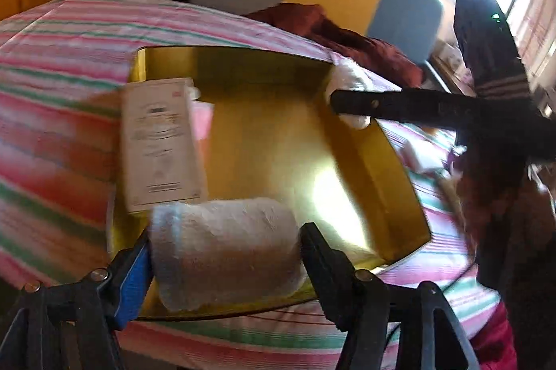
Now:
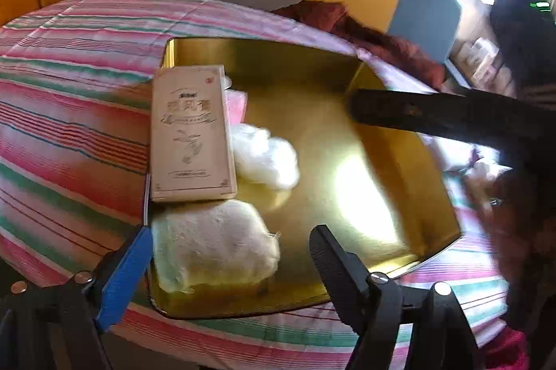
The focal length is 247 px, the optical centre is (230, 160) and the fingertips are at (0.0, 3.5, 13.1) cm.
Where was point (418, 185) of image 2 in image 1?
[386, 189]
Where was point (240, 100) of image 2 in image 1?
[207, 111]
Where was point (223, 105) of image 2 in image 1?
[189, 119]
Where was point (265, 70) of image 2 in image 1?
[238, 75]
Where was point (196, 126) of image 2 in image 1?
[164, 140]
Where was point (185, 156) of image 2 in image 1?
[155, 171]
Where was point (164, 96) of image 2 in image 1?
[134, 110]
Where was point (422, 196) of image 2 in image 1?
[390, 200]
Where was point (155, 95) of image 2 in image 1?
[126, 109]
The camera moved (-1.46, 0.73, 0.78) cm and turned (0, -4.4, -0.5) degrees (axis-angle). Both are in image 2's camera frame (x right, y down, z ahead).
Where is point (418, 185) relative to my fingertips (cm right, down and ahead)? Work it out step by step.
Match in image 1: (386, 189)
Lens distortion: too large to triangulate
Estimated depth ≈ 21.9 cm
Right of the camera ≈ 21.2 cm
Down from the camera ≈ 2.9 cm
Offset = (right, down, depth) - fingertips = (21.2, 2.9, 21.9) - (0.0, 3.5, 13.1) = (21.2, -0.6, 8.8) cm
Between the fingers? no
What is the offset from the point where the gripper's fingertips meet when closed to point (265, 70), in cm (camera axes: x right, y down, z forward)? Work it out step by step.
Match in image 1: (238, 75)
Lens distortion: too large to triangulate
Estimated depth ≈ 31.1 cm
Right of the camera ≈ 4.7 cm
Down from the camera ≈ -11.9 cm
Offset = (right, down, depth) - fingertips = (4.7, -11.9, 31.1) - (0.0, 3.5, 13.1) = (4.7, -15.4, 18.0) cm
Between the fingers? no
